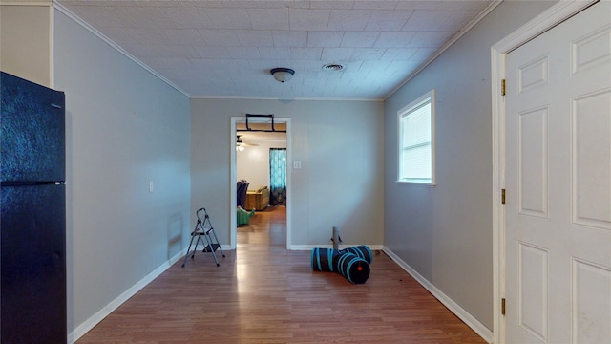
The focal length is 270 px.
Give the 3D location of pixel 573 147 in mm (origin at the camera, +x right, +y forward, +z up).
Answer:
(1390, 1417, 126)

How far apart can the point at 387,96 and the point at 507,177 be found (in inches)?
105

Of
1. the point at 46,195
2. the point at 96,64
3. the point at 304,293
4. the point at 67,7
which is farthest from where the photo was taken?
the point at 304,293

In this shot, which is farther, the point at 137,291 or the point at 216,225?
the point at 216,225

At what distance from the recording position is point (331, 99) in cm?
440

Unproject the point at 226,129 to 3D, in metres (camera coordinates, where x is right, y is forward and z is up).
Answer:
(-1.26, 4.35, 0.68)

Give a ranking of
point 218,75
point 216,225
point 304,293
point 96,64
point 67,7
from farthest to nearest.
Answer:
point 216,225 > point 218,75 > point 304,293 > point 96,64 > point 67,7

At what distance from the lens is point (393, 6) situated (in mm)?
1932

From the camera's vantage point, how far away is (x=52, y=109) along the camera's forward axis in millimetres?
1625

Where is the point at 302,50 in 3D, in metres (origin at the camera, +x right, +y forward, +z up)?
(-0.03, 2.63, 1.17)

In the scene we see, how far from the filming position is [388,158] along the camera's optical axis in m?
4.25

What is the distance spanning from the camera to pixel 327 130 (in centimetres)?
443

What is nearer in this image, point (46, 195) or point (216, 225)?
point (46, 195)

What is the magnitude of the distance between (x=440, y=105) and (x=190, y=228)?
3836 mm

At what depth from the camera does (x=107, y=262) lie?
7.91ft

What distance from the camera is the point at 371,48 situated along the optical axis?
8.50ft

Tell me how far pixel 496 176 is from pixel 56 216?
2.88 m

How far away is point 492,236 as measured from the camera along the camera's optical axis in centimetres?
196

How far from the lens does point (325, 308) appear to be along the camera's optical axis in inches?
99.6

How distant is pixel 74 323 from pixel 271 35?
2736 mm

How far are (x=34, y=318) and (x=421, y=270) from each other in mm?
3232

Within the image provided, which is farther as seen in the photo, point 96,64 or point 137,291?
point 137,291

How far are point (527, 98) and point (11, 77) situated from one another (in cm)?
287
